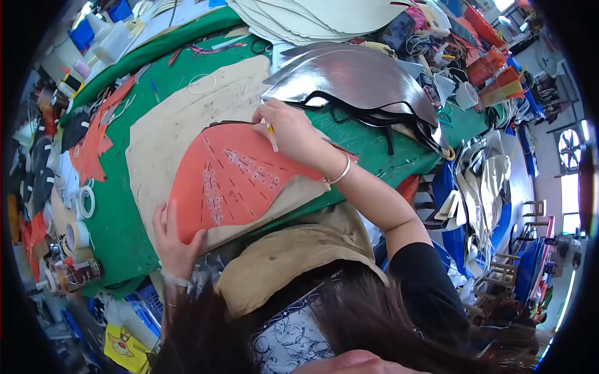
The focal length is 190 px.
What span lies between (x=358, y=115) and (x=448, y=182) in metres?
0.387

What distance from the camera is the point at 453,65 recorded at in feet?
1.453

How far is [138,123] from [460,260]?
3.465 feet

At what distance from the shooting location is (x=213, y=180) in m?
0.317

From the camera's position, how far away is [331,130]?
403 millimetres

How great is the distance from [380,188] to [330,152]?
0.315ft

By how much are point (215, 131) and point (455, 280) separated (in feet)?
5.641

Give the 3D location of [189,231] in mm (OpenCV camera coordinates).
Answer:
(-202, 77, 299)

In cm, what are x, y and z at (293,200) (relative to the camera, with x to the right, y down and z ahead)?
(-1.3, 2.3, 35.4)

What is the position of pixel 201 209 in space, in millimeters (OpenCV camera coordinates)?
(-183, 40, 319)

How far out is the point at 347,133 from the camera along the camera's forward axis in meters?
0.407

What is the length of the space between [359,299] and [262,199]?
0.239 m

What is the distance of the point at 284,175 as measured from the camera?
1.113 ft

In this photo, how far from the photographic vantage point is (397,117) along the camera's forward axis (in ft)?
1.233

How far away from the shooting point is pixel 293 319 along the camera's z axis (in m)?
0.157

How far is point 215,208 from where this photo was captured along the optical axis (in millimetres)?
328

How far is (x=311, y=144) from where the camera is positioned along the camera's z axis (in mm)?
245

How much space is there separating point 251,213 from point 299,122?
188 millimetres
